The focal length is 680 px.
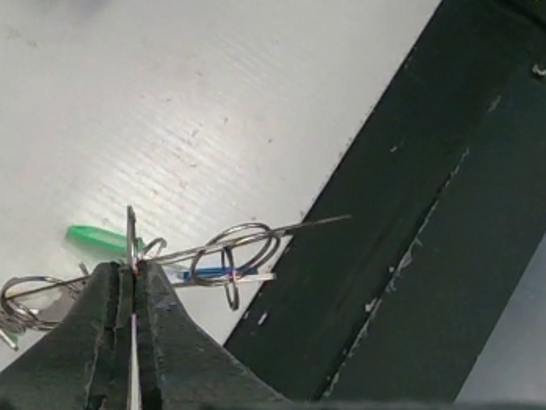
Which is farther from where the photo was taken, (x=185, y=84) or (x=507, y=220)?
(x=507, y=220)

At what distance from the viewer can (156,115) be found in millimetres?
394

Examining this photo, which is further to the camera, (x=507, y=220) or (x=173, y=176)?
(x=507, y=220)

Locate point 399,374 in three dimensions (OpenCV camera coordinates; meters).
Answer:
(0.069, 0.096, 0.408)

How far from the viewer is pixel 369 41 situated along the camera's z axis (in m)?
0.445

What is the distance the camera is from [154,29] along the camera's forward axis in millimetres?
404

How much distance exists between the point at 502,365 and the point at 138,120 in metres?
0.256

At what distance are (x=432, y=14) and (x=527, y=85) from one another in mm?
77

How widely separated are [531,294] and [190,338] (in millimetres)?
384

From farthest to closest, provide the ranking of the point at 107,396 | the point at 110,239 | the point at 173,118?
the point at 173,118
the point at 110,239
the point at 107,396

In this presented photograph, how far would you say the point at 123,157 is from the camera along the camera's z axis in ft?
1.257

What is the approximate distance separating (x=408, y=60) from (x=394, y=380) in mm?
197

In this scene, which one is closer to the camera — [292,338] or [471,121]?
[292,338]

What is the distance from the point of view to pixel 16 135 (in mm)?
367

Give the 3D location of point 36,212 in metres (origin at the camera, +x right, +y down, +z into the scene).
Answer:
(-0.131, 0.004, 0.362)

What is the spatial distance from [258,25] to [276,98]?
48mm

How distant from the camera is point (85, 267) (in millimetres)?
365

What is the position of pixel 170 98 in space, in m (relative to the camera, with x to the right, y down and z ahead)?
(-0.062, -0.063, 0.398)

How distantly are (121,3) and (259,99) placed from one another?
4.00 inches

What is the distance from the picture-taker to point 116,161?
1.253 feet

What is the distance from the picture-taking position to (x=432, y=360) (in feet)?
1.365

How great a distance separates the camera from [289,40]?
42.9cm

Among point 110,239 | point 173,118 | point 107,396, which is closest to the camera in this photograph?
point 107,396
